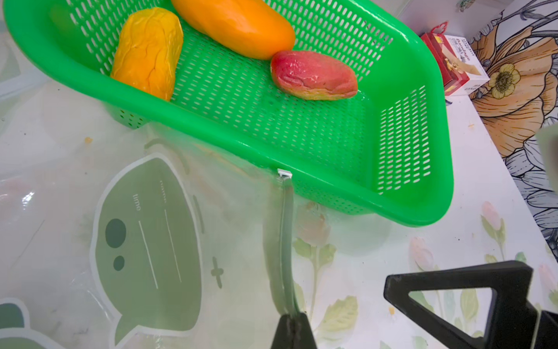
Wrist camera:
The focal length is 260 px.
(1) Which one is closer up, the green basket at <214, 129> or the orange mango at <231, 9>?
(a) the green basket (b) the orange mango
Solution: (a) the green basket
(2) i need the depth for the spot at pixel <546, 146>
(a) 11.6 centimeters (b) 7.9 centimeters (c) 5.5 centimeters (d) 3.7 centimeters
Solution: (a) 11.6 centimeters
(3) Need the camera-distance difference: the spot at pixel <495, 135> minus the spot at pixel <232, 45>.
(a) 49.8 centimeters (b) 24.2 centimeters
Solution: (b) 24.2 centimeters
(4) Does the spot at pixel <210, 109> lie beyond 22 centimeters of the camera?
(a) Yes (b) No
Solution: (a) Yes
(5) Is it the spot at pixel <188, 38> or the spot at pixel <371, 205> that's closer to the camera?
(a) the spot at pixel <188, 38> (b) the spot at pixel <371, 205>
Solution: (b) the spot at pixel <371, 205>
(6) distance camera the spot at pixel <308, 286>
(a) 14.1 centimeters (b) 26.6 centimeters
Solution: (b) 26.6 centimeters
(7) Straight-line distance, the orange mango at <231, 9> to the green basket at <214, 129>?
(a) 17.6 centimeters (b) 29.3 centimeters
Solution: (a) 17.6 centimeters
